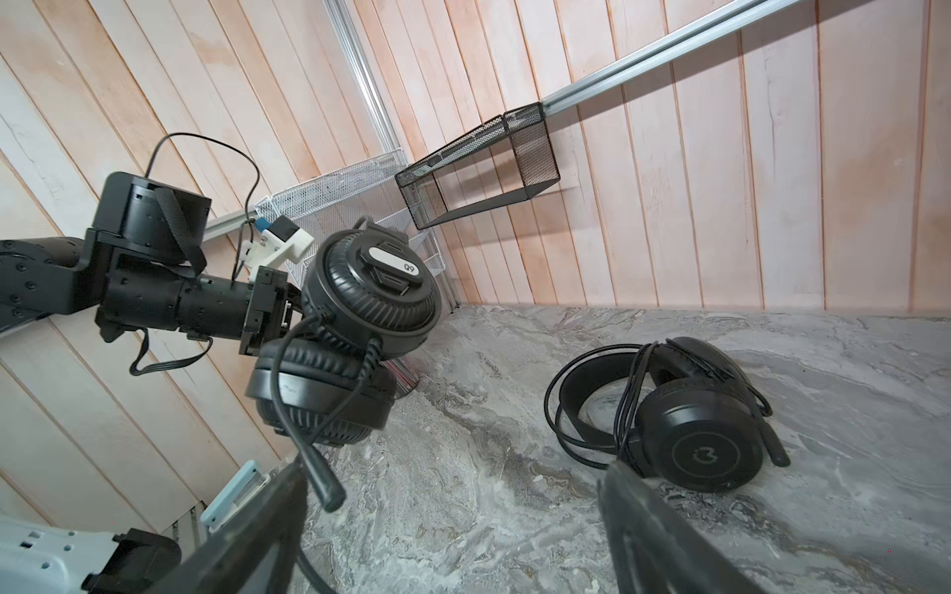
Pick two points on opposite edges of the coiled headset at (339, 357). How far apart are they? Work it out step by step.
Physical size ≈ 7.9 cm
Edges: (289, 330), (396, 388)
Apparent size = sqrt((396 - 289)^2 + (388 - 330)^2) = 122 px
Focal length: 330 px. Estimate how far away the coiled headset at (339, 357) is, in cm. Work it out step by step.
Distance from the camera = focal length * physical size / apparent size = 330 * 7.9 / 122 = 21.4 cm
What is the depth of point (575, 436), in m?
0.432
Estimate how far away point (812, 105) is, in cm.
40.5
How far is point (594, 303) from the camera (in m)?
0.728
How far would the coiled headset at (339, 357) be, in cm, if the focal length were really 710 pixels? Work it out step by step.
Distance from the camera = focal length * physical size / apparent size = 710 * 7.9 / 122 = 46.0 cm
